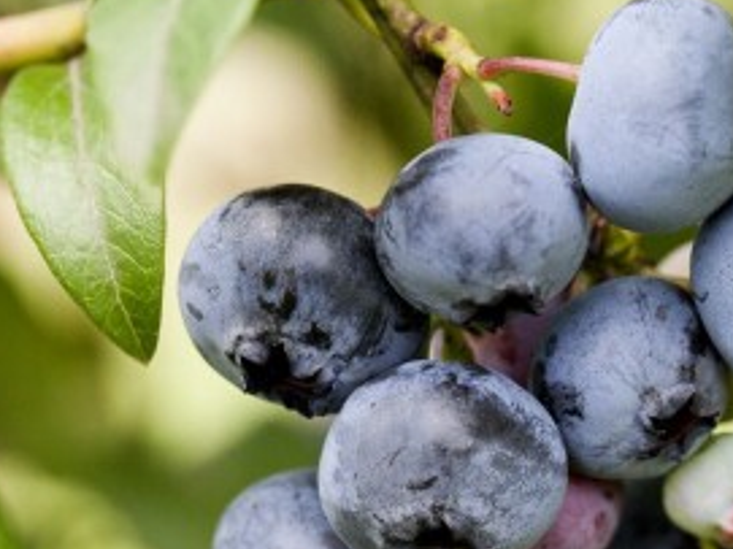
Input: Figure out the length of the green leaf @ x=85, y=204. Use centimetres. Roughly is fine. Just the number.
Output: 2
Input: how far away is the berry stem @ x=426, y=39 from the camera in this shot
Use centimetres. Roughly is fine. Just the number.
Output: 17
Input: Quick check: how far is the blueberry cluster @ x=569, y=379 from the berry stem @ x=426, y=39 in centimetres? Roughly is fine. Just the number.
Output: 2
